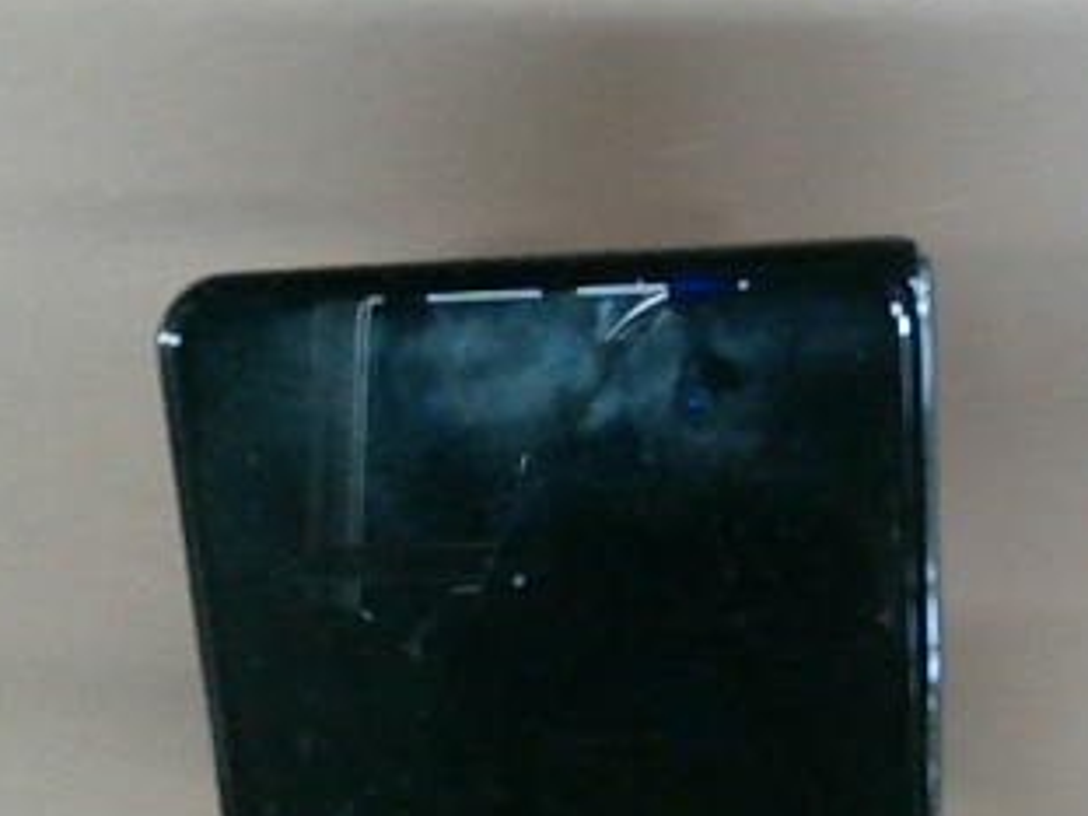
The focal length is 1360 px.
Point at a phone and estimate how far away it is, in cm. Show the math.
Location: (561, 548)
Edges: (221, 785), (935, 768)
Size in pixels = sqrt((935 - 221)^2 + (785 - 768)^2) = 714 px
Real size: about 7.1 cm
Depth = focal length * real size / size in pixels = 1360 * 7.1 / 714 = 13.5 cm
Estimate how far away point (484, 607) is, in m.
0.128
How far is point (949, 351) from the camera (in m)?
0.199
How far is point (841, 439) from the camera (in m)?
0.121
